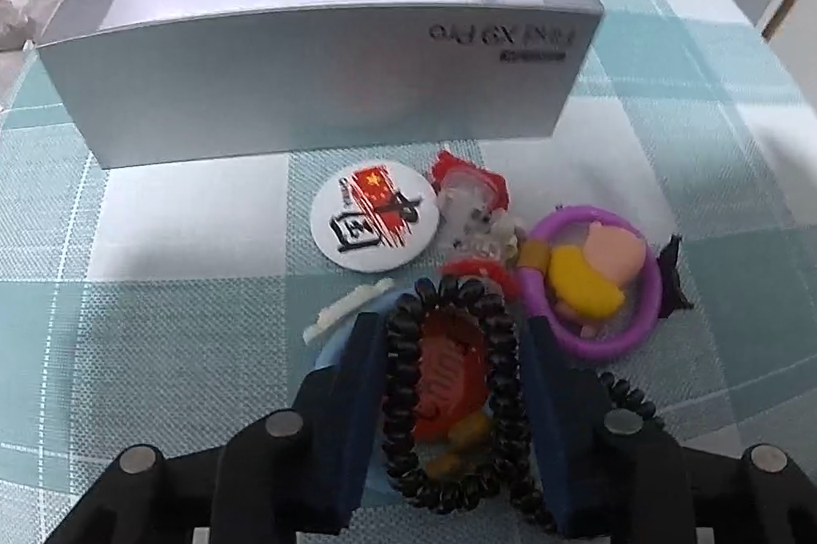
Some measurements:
The round white badge at (372, 216) has a depth from the camera of 15.5 cm.
The round white badge at (372, 216) is roughly 4.1 cm across.
The depth of the teal-and-white checked cloth at (114, 310) is 13.0 cm.
